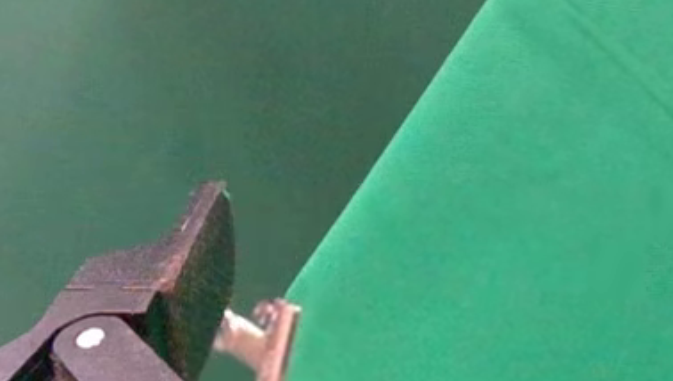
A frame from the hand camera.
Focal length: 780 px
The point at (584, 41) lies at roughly 30.6 cm from the camera.
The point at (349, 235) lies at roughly 41.8 cm from the camera.
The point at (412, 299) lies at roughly 38.6 cm from the camera.
